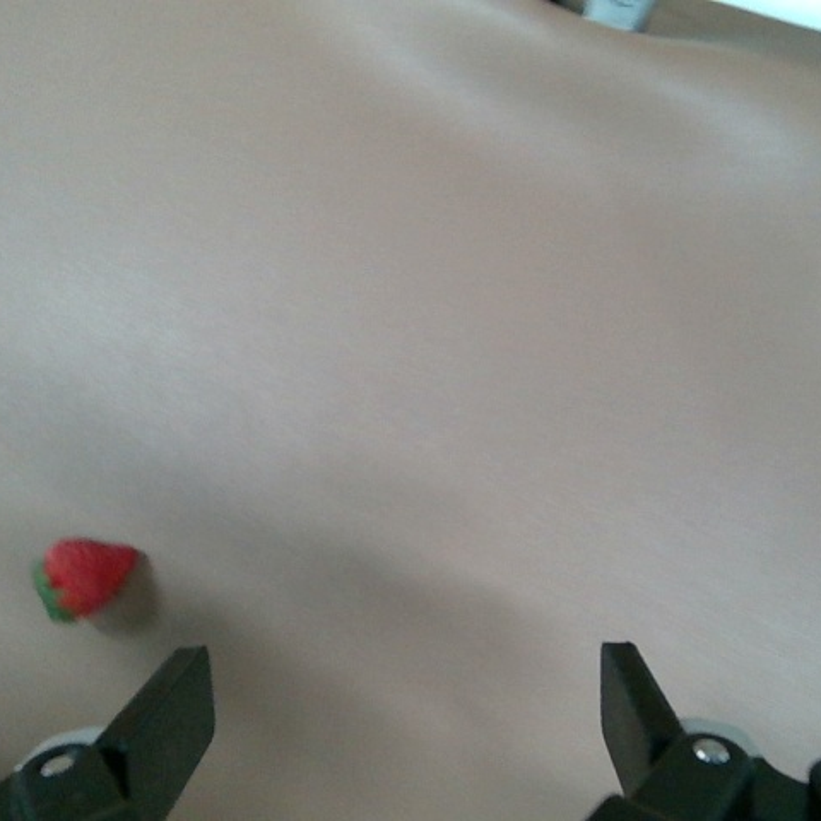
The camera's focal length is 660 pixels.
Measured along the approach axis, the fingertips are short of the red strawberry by 10.2 cm.
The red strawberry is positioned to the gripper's left.
